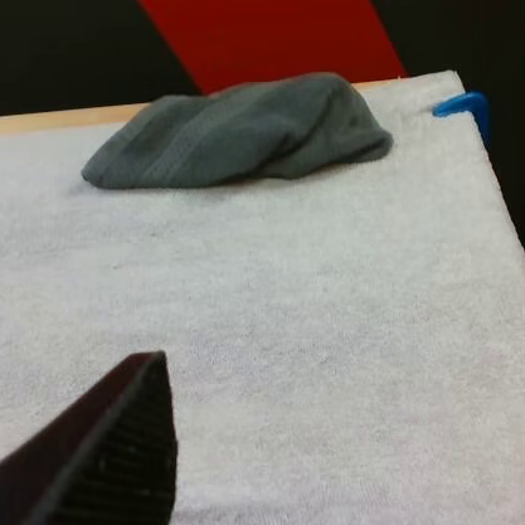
teleop here, will the crumpled towel seen at [242, 130] fit between the pads at 100 mm open? Write 1 for yes and 0 for no.
Answer: 1
Actual length of the crumpled towel seen at [242, 130], please. Answer in a sentence.
Answer: That's around 267 mm.
